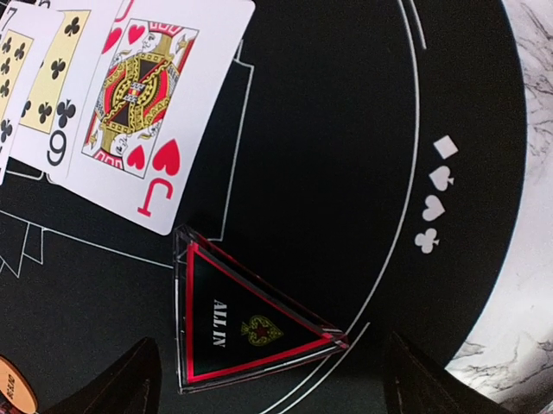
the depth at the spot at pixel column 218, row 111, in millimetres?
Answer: It's about 93 mm away.
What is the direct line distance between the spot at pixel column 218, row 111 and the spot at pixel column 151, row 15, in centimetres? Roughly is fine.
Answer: Straight line: 5 cm.
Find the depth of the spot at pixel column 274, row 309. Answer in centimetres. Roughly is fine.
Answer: Close to 9 cm.
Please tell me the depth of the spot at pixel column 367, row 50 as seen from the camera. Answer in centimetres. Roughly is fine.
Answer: 9 cm, roughly.
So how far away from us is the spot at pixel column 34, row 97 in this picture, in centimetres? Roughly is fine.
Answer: Roughly 10 cm.
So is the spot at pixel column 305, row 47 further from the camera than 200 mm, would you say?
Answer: No
